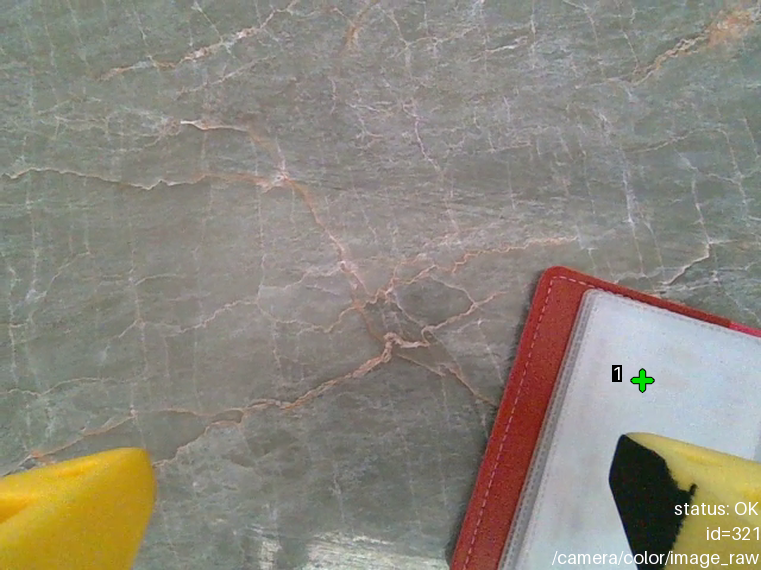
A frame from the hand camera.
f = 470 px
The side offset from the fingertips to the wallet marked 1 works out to 7.9 cm right.
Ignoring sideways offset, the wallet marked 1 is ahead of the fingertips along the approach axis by 4.5 cm.
